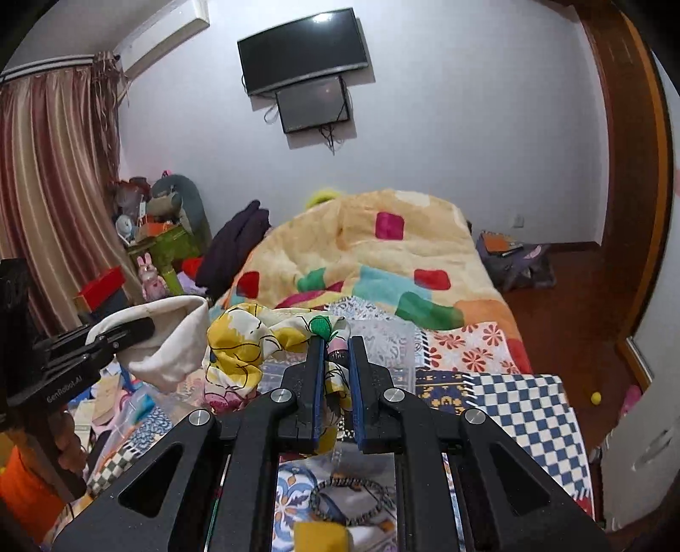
farther one between the spot at pixel column 439, row 80 and the spot at pixel column 513, row 342 ... spot at pixel column 439, row 80
est. distance the spot at pixel column 481, row 244 to the spot at pixel column 161, row 264 (cm) ... 197.4
sensor-to-spot at pixel column 481, row 244 distance (cm) ... 136.3
the spot at pixel column 161, row 264 observed depth (cm) ... 142.4
distance camera to the spot at pixel column 160, row 233 (cm) ... 141.9
straight-line distance the spot at pixel column 513, row 342 to the spot at pixel column 224, row 367 (cm) ... 45.0
